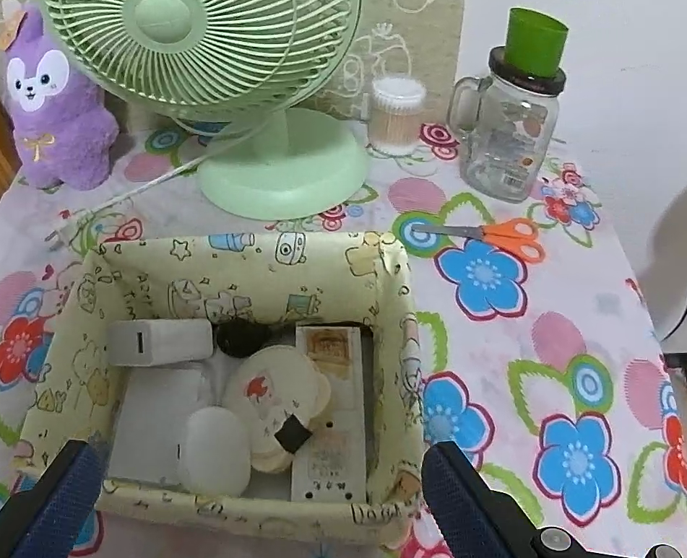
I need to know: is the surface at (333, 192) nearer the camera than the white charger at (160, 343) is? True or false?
false
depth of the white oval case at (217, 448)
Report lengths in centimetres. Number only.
22.1
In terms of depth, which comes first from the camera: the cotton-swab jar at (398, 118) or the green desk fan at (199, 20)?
green desk fan
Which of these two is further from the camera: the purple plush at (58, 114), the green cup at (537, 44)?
purple plush
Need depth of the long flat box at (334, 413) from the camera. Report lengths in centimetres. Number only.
26.2
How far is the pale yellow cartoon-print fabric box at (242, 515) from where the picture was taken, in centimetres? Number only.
15.9
